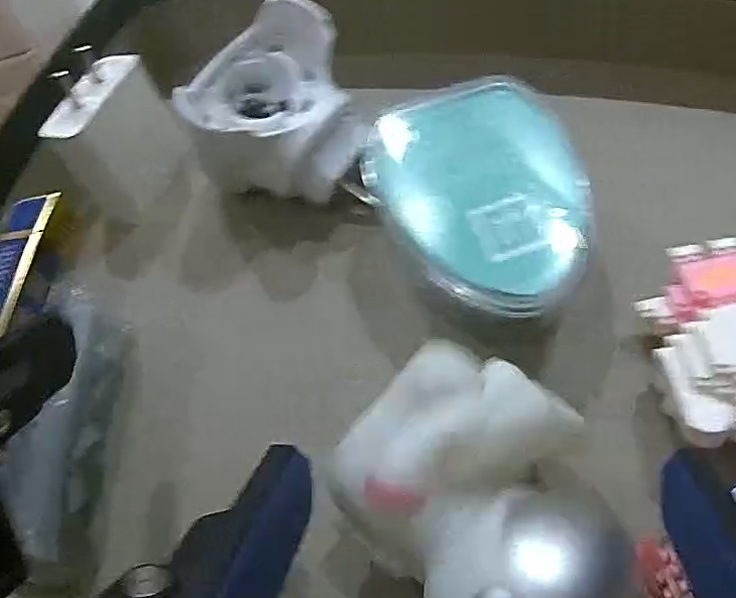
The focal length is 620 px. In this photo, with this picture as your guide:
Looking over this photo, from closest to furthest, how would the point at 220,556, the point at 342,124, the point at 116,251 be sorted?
the point at 220,556 < the point at 342,124 < the point at 116,251

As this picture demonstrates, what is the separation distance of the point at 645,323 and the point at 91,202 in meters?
0.212

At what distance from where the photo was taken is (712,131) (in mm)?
190

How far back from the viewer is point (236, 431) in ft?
0.563

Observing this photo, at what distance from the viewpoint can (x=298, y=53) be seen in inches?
7.22

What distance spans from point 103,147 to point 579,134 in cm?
16.4

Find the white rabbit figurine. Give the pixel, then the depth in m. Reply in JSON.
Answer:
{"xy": [495, 516], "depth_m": 0.105}

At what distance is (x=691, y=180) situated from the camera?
18.1 centimetres

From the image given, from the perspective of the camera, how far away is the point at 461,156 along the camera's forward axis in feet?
0.519

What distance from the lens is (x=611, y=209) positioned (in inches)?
7.18

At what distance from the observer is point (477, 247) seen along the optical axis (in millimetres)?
147

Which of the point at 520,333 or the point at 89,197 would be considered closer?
the point at 520,333

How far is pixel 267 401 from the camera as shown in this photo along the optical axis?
0.174 meters

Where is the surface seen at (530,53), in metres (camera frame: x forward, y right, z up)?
(0.218, 0.059, 0.094)

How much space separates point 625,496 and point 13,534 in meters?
0.133

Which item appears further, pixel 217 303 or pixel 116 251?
pixel 116 251

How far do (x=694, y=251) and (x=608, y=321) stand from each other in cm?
3.1

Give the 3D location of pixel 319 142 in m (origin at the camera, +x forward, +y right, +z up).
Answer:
(0.181, -0.015, 0.046)
